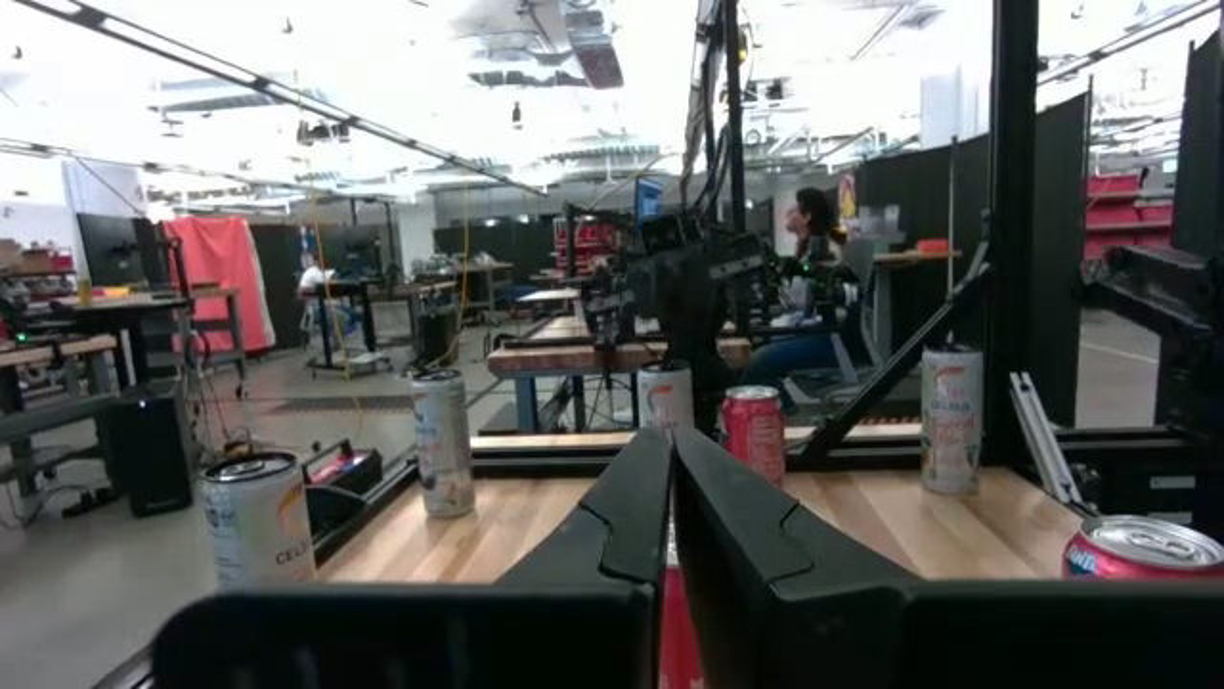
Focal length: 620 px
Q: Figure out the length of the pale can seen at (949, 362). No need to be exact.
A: Estimated 16 cm.
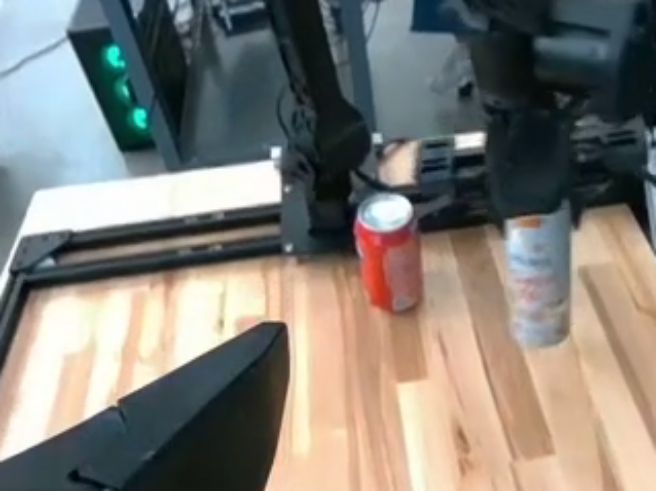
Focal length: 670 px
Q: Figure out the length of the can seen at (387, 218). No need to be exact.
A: Estimated 13 cm.
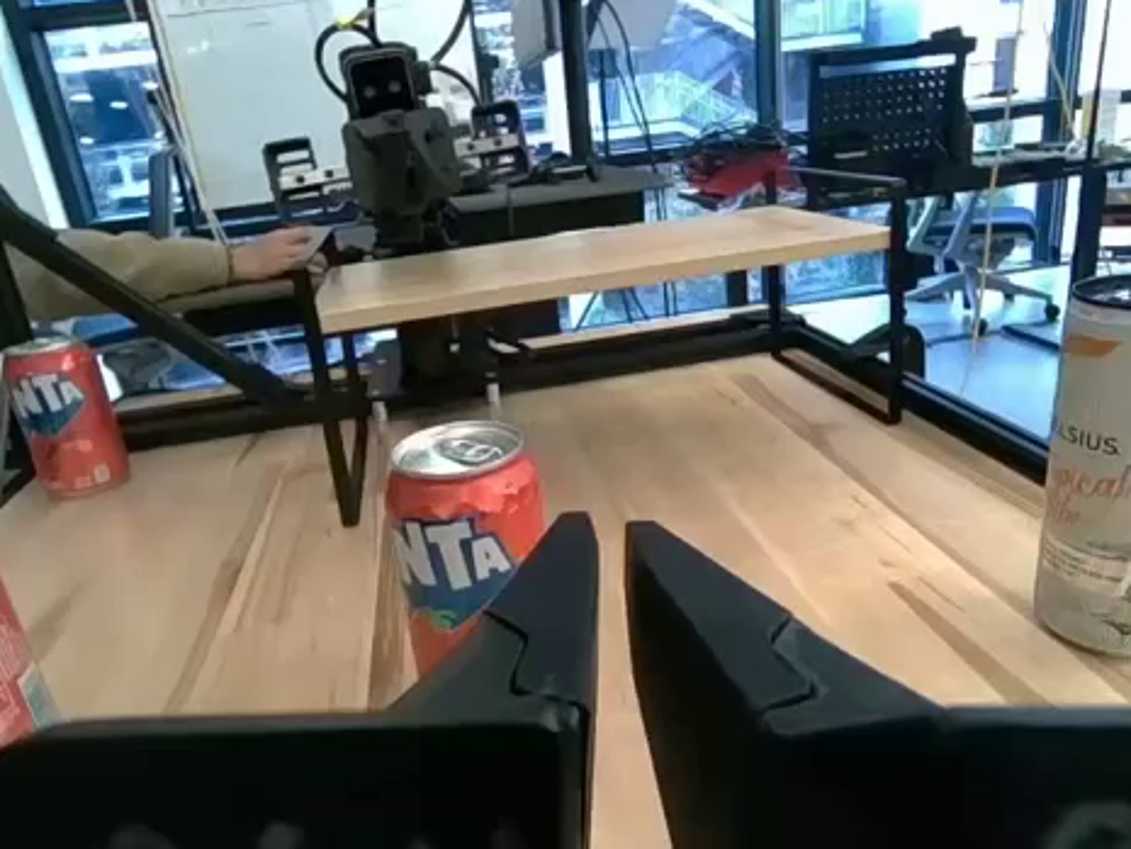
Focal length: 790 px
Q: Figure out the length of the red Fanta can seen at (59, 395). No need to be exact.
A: Estimated 13 cm.
